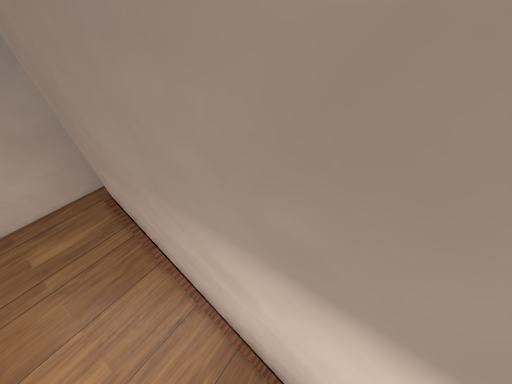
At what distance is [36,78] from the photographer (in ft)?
2.915

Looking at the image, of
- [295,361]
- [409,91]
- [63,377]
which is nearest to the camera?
[409,91]

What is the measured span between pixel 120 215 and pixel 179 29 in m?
2.139

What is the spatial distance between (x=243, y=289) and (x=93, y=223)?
194.4 cm

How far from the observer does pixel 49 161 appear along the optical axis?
4.904 ft

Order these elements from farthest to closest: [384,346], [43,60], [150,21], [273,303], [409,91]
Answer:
[43,60] > [273,303] > [384,346] > [150,21] > [409,91]

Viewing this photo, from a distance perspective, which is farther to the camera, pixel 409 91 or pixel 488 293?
pixel 488 293

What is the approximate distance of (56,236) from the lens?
5.648ft

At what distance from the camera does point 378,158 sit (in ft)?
0.477

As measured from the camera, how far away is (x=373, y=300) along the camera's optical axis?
245mm

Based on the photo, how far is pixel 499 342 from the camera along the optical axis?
168 mm

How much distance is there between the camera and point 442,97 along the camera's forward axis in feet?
0.349

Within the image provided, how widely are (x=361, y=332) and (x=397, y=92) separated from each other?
1.172ft

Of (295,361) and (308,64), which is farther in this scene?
(295,361)

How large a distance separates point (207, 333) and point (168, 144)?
1.868m

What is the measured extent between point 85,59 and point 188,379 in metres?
2.056

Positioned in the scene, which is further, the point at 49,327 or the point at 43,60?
the point at 49,327

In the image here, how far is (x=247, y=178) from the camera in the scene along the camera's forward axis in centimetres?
26.9

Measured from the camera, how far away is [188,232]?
69.6 centimetres

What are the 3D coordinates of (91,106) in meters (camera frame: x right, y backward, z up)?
(-0.486, -0.567, 0.253)

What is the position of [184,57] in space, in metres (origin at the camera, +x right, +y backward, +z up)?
(-0.080, -0.214, 0.150)

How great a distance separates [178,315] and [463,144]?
2075 mm

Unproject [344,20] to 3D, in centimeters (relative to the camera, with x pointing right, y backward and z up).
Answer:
(5.3, -11.4, 10.2)
